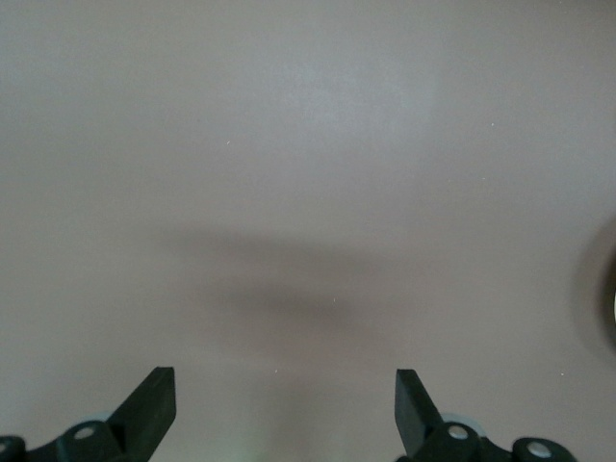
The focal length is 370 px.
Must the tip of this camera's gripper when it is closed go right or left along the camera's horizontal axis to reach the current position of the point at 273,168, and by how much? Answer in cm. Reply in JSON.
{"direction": "left", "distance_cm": 4.3}

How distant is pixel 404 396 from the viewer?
135 millimetres

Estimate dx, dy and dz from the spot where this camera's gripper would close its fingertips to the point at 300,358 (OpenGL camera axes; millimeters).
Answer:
(-6, -132, -423)

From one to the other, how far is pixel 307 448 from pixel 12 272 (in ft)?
1.783

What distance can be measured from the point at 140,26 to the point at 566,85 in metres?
0.588

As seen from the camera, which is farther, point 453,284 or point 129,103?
point 453,284

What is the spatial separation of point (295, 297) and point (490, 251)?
0.300 meters

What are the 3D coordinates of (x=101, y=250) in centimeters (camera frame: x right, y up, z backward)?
(-31.6, -2.3, -55.8)

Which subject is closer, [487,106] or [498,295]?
[487,106]

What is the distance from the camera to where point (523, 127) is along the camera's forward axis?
0.520m

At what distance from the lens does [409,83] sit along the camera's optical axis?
1.675ft

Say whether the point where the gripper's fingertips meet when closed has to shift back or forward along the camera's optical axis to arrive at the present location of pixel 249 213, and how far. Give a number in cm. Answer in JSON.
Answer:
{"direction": "forward", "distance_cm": 37.9}

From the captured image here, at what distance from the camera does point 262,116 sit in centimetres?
52.0

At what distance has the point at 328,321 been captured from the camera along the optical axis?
22.62 inches

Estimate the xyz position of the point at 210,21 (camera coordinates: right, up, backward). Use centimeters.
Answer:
(-13.6, 28.8, -49.8)

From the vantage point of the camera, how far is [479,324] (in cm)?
57.4

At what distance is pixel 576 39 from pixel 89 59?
0.662 meters

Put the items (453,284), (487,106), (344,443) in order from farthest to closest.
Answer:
(344,443) > (453,284) > (487,106)

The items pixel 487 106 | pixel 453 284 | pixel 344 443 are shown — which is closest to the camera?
pixel 487 106

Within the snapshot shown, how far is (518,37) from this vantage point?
0.498 m

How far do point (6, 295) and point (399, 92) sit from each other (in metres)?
0.664

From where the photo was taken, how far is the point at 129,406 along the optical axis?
0.392ft

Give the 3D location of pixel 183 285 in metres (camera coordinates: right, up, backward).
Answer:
(-0.194, -0.076, -0.566)

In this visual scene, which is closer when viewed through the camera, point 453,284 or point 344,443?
point 453,284

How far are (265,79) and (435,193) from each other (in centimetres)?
28.9

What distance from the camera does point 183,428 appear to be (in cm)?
61.4

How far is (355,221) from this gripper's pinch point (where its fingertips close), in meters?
0.396
